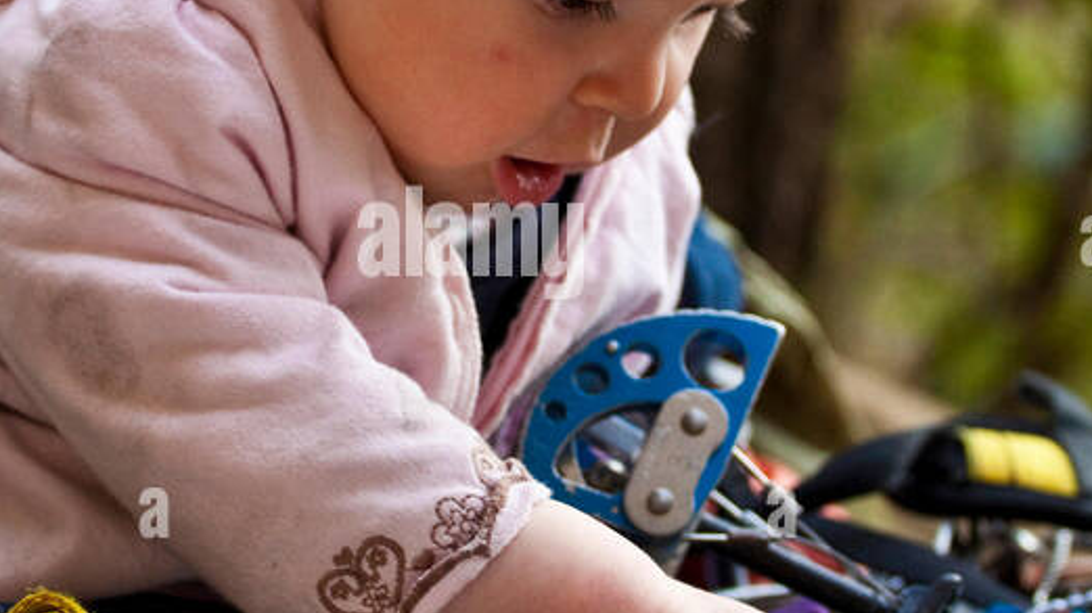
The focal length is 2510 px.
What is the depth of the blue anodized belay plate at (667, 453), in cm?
122.9
